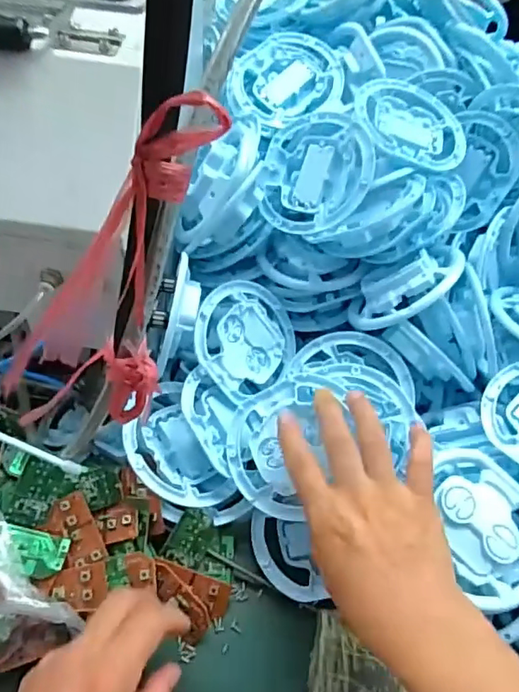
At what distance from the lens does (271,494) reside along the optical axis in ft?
1.275

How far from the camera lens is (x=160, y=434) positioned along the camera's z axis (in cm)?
42.8

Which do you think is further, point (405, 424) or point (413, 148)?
point (413, 148)

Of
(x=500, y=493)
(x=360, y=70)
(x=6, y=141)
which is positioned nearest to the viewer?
(x=6, y=141)

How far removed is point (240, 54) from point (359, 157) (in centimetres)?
19.9

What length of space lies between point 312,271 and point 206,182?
0.120m

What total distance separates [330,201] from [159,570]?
1.038 feet

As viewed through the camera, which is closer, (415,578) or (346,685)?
(415,578)

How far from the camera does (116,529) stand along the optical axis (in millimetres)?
395

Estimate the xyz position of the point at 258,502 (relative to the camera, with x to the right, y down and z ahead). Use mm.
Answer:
(-1, 114, 392)

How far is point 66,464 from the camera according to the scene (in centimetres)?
31.0

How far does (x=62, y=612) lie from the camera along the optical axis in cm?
32.3

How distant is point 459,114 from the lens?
1.604 ft

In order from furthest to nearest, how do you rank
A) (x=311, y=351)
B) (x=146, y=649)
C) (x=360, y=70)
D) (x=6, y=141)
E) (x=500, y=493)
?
(x=360, y=70)
(x=311, y=351)
(x=500, y=493)
(x=6, y=141)
(x=146, y=649)

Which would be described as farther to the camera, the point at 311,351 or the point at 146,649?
the point at 311,351

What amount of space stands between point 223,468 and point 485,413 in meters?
0.205

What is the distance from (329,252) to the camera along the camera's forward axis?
1.515 feet

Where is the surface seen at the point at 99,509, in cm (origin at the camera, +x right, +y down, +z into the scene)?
(-12.0, 12.2, 40.2)

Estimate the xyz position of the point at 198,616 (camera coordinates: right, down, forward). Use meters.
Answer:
(-0.043, 0.190, 0.377)

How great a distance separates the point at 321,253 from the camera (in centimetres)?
47.0

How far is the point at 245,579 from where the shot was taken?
407mm

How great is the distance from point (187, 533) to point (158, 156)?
29.8 cm

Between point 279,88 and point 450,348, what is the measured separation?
0.992ft
